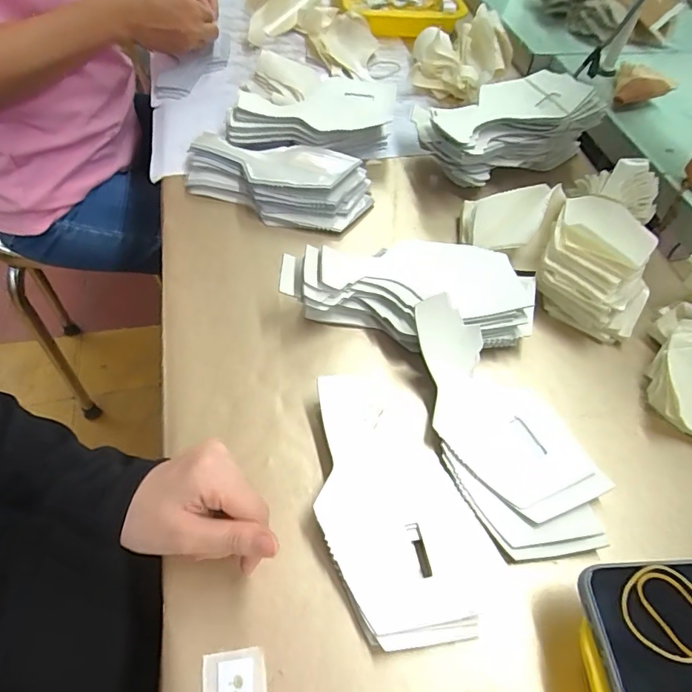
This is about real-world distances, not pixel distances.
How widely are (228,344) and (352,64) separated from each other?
478 mm

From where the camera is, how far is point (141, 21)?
1.845ft

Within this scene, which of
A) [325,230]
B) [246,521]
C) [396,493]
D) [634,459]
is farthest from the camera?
[325,230]

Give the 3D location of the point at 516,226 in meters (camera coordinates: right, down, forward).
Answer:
(0.163, -0.115, 0.456)

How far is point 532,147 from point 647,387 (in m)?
0.285

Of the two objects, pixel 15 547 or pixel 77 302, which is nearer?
pixel 15 547

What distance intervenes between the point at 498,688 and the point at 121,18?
74.0 cm

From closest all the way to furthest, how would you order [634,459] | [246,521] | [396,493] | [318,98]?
1. [246,521]
2. [396,493]
3. [634,459]
4. [318,98]

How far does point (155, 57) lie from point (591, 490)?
29.07 inches

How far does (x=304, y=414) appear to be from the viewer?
1.270ft

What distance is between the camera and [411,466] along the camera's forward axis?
14.50 inches

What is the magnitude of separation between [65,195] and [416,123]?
480 mm

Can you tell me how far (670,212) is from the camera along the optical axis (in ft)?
1.750

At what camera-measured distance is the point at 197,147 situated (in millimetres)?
532

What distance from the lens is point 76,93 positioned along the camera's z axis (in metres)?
0.615

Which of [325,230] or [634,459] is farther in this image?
[325,230]

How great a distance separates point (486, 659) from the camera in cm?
29.5

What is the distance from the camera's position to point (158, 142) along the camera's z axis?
1.968 ft

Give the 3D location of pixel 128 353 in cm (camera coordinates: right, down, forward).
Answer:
(-54.1, 1.8, 118.3)

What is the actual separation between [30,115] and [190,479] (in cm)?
56.8

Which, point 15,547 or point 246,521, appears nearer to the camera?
point 246,521

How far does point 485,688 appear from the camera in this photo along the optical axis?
28.6 cm

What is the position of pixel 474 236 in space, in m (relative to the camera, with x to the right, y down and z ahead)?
(0.130, -0.110, 0.479)
